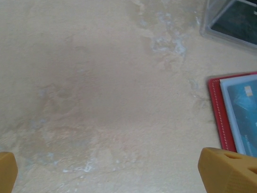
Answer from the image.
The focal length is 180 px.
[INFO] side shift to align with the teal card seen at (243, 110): 6.0 inches to the right
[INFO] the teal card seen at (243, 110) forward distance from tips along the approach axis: 4.0 inches
